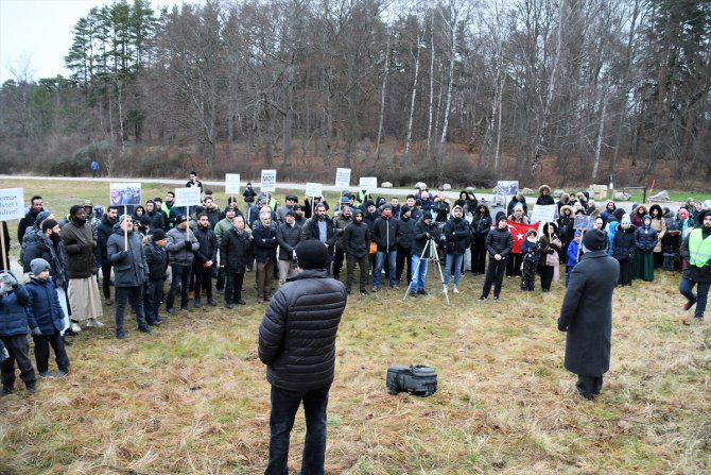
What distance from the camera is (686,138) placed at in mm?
35812

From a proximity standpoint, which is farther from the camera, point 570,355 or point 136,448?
point 570,355

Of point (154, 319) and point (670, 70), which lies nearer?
point (154, 319)

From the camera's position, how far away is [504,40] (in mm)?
35781

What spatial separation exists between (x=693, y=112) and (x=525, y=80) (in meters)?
12.3

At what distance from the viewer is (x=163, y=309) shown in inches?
388

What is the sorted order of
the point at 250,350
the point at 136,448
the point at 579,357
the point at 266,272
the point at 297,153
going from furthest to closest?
the point at 297,153 → the point at 266,272 → the point at 250,350 → the point at 579,357 → the point at 136,448

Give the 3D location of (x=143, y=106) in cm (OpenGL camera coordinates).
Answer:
(-1811, 1117, -4397)

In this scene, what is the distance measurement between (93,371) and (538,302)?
829 cm

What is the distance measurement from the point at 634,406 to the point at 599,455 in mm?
1261

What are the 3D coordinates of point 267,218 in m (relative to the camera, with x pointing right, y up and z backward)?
(-1.75, 0.38, -10.25)

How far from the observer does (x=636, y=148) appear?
40250 millimetres

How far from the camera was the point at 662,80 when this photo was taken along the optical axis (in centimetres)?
3628

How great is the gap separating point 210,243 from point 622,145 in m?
41.4

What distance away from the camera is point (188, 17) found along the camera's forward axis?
3997 cm

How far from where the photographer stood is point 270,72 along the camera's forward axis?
1453 inches

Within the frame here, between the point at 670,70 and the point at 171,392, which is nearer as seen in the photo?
the point at 171,392

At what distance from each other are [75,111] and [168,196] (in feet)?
151

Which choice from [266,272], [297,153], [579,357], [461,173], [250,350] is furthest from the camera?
[297,153]

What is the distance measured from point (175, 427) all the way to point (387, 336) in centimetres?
399

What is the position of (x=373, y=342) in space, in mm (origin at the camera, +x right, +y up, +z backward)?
(281, -1686, -8250)

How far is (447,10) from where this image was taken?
1426 inches

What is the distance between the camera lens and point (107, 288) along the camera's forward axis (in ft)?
33.6
